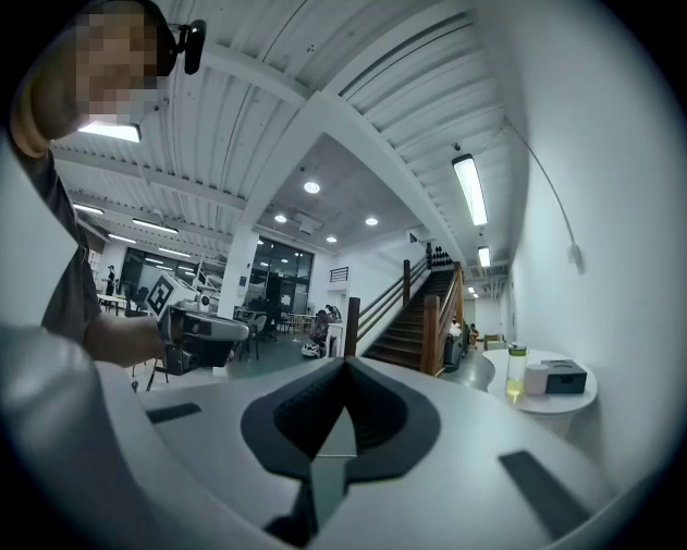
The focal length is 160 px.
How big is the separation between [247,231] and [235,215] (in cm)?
59.2

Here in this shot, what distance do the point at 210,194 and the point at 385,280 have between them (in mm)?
3984

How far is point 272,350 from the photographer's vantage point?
3372 millimetres

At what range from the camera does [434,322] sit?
1.821 meters

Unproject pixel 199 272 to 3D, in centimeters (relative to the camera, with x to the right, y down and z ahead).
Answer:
(-253.1, -4.3, 236.4)

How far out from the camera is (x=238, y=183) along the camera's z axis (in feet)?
6.720

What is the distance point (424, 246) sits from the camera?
6.330 metres

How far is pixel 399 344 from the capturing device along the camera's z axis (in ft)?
9.620

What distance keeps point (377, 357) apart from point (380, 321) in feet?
3.072

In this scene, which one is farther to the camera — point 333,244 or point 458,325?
point 333,244

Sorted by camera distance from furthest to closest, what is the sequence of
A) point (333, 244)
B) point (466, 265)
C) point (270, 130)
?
1. point (333, 244)
2. point (466, 265)
3. point (270, 130)

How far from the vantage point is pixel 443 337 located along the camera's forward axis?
234.1cm

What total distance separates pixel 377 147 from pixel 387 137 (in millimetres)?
282

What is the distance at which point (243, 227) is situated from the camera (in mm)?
2767

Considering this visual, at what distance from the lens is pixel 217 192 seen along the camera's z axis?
7.030ft

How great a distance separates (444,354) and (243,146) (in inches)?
174.52

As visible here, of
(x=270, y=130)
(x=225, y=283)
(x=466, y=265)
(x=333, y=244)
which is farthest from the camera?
(x=333, y=244)

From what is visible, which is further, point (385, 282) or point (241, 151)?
point (385, 282)

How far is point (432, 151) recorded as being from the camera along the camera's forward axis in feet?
4.448

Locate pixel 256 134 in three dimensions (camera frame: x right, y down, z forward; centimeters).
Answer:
(-91.5, -147.8, 130.1)

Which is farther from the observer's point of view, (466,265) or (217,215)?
(466,265)

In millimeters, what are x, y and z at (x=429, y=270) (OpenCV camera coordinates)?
(3365, -174, 6004)

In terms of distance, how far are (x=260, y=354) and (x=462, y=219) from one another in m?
4.498
